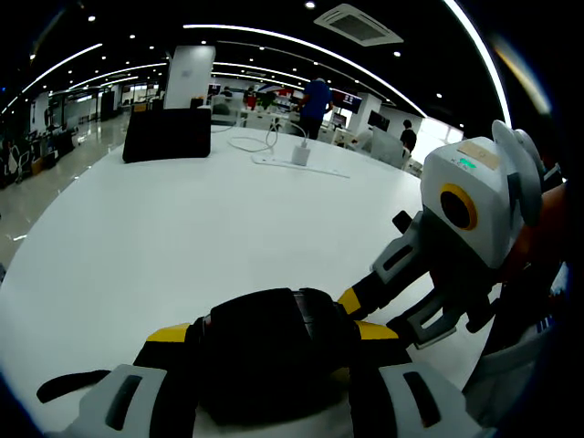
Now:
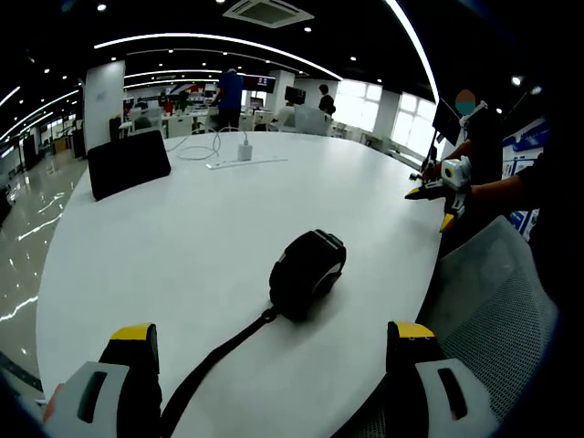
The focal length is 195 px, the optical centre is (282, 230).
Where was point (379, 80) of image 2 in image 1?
[461, 125]
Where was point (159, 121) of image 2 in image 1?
[238, 112]
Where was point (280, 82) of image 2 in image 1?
[366, 105]
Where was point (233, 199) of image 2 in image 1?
[256, 199]
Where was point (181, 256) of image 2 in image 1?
[152, 243]
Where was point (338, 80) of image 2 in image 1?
[422, 117]
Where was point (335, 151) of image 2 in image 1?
[403, 184]
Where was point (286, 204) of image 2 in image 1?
[319, 225]
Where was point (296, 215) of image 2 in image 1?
[324, 242]
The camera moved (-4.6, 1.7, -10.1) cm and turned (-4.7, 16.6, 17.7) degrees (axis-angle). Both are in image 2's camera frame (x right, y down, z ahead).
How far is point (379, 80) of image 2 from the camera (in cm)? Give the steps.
Same point in image 1: (461, 125)
Lens distortion: too large to triangulate
Depth: about 373.0 cm
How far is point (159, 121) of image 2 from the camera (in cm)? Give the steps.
Same point in image 1: (238, 112)
Lens distortion: too large to triangulate
Depth: about 217.7 cm
